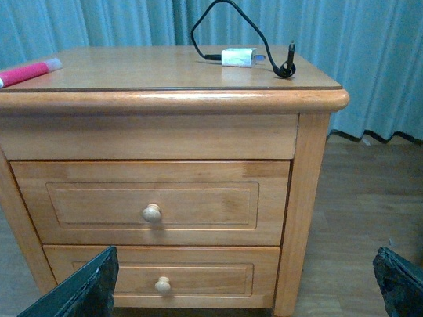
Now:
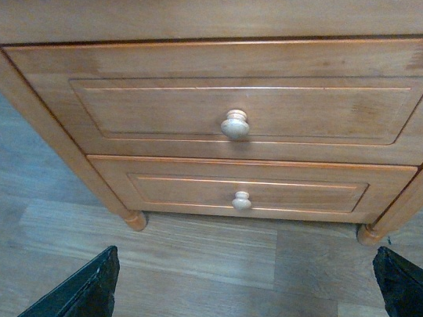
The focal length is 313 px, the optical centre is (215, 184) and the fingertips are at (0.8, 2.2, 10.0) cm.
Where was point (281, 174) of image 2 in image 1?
[190, 257]
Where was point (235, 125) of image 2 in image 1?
[151, 211]
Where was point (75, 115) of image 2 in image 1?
[43, 209]
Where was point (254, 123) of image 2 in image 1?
[165, 214]
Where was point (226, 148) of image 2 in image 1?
[149, 235]
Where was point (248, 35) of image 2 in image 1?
[155, 158]
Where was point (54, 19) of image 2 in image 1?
[47, 146]
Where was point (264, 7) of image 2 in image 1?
[161, 144]
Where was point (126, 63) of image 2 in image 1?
[85, 173]
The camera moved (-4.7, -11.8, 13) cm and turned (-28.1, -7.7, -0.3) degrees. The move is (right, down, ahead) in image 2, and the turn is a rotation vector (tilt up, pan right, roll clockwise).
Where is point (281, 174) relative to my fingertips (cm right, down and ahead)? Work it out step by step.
Same point in image 1: (190, 257)
Lens distortion: small
Corrected for the turn = (190, 257) rotated by (28.1, 7.7, 0.3) degrees = (233, 100)
Parallax in y = 100 - 174 = -74 px
Pixels from centre = 100 - 184 = -84 px
Depth = (focal length * move down - pixels from centre * move ahead) / parallax = (313 * (-11.8) - (-84) * 13) / (-74) = (-3693.4 - (-1092)) / (-74) = -2601.4 / (-74) = 35.2 cm
Right of the camera = (x - centre x) * depth / focal length = (281 - 215) * 35.2 / 313 = 7.4 cm
Down from the camera = (y - centre y) * depth / focal length = (174 - 184) * 35.2 / 313 = -1.1 cm
From the fingertips = (right, down, depth) - fingertips = (7.4, -1.1, 35.2) - (0.8, 2.2, 10.0) = (6.6, -3.3, 25.2) cm
Between the fingers? no
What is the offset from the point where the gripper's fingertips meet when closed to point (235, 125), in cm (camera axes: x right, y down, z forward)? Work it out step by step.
Same point in image 1: (151, 211)
Lens distortion: small
Corrected for the turn = (151, 211) rotated by (28.1, 7.7, 0.3) degrees = (192, 51)
Parallax in y = 51 - 125 = -74 px
Pixels from centre = 51 - 184 = -133 px
Depth = (focal length * move down - pixels from centre * move ahead) / parallax = (313 * (-11.8) - (-133) * 13) / (-74) = (-3693.4 - (-1729)) / (-74) = -1964.4 / (-74) = 26.5 cm
Right of the camera = (x - centre x) * depth / focal length = (235 - 215) * 26.5 / 313 = 1.7 cm
Down from the camera = (y - centre y) * depth / focal length = (125 - 184) * 26.5 / 313 = -5.0 cm
From the fingertips = (right, down, depth) - fingertips = (1.7, -5.0, 26.5) - (0.8, 2.2, 10.0) = (0.9, -7.2, 16.5) cm
Between the fingers? no
